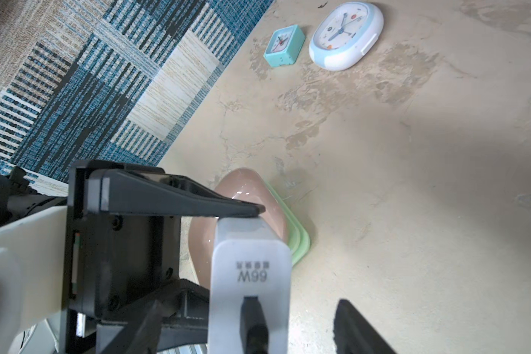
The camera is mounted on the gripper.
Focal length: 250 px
The white adapter near <250, 263> within 0.012 m of the fingers' ends? Write 1 for yes and 0 for no.
0
